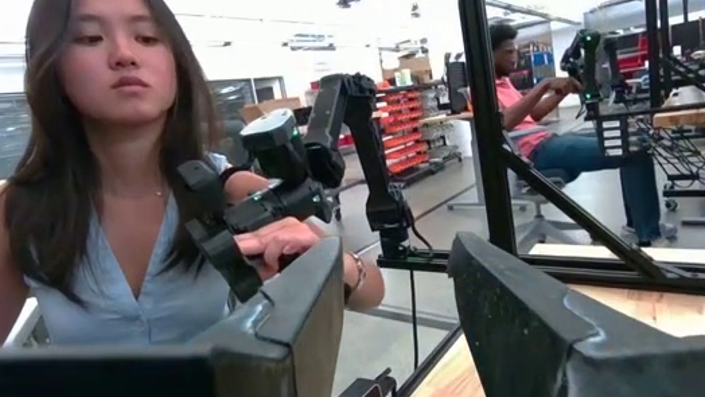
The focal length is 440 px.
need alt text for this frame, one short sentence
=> A woman in a light blue sleeveless top holds part of a black robot arm in a workshop, with a man in a pink shirt sitting in the background.
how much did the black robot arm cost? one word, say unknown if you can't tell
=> Unknown
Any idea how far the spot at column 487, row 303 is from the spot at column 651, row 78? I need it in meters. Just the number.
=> 2.47
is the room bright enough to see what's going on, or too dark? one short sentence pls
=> It's bright enough to see the scene clearly.
